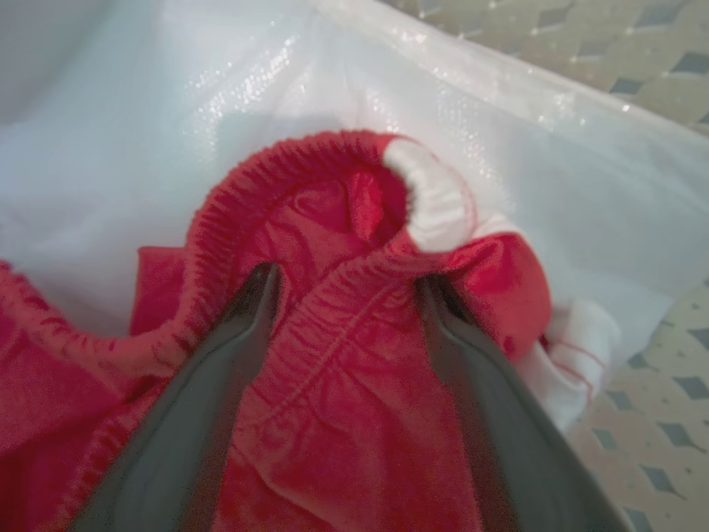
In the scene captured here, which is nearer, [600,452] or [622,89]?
[622,89]

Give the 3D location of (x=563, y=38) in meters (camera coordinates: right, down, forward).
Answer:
(0.048, -0.052, 0.081)

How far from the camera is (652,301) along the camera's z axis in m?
0.096

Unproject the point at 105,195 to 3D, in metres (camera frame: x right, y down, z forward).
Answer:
(-0.079, -0.022, 0.108)

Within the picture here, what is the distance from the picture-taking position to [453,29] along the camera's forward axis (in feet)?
0.292

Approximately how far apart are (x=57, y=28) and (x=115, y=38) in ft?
0.046

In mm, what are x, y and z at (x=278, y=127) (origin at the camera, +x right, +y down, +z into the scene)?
(-22, -41, 103)

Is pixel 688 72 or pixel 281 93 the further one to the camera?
pixel 281 93

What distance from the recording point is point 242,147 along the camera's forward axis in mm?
105

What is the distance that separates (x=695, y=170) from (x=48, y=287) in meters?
0.184

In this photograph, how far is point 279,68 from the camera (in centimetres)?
10.0

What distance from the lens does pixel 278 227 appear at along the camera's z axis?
0.104 meters

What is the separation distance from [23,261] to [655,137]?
7.25 inches

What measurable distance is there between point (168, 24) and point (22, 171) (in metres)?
0.067

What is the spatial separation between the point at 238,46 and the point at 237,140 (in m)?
0.026

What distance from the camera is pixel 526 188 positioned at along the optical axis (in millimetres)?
103

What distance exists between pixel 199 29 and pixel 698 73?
119 millimetres

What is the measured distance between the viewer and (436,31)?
91mm

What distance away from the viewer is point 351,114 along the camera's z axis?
101mm

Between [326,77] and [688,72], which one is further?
[326,77]

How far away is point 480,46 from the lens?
0.091 metres
